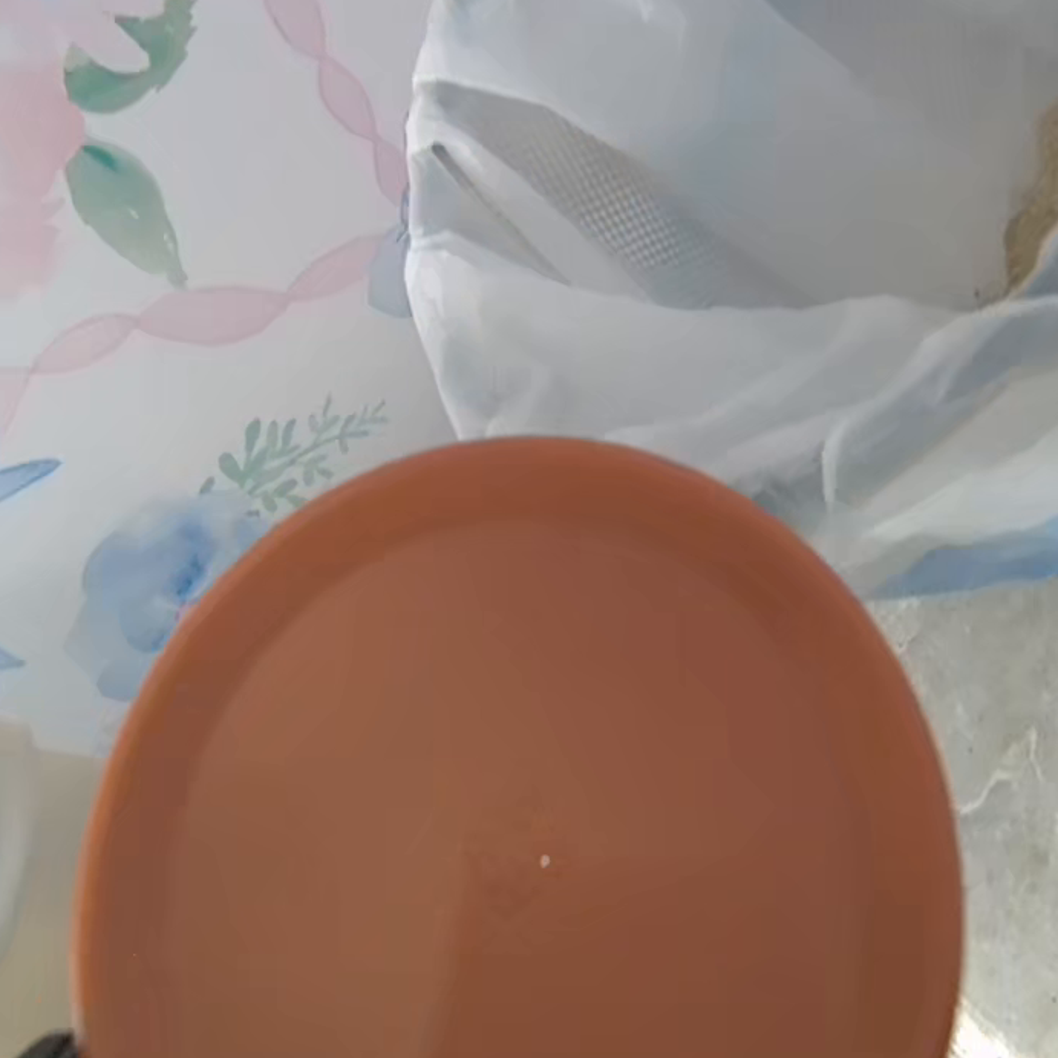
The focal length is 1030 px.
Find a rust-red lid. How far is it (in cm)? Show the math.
Position in the image: (519, 893)
Edge pixels: (75, 929), (960, 929)
Size in pixels = 960 − 75 = 885 px
True size ≈ 7.4 cm
Distance from the camera = focal length × true size ÷ size in pixels = 1030 × 7.4 ÷ 885 = 8.6 cm
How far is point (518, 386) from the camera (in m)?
0.251
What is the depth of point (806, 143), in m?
0.341
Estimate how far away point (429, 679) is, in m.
0.093
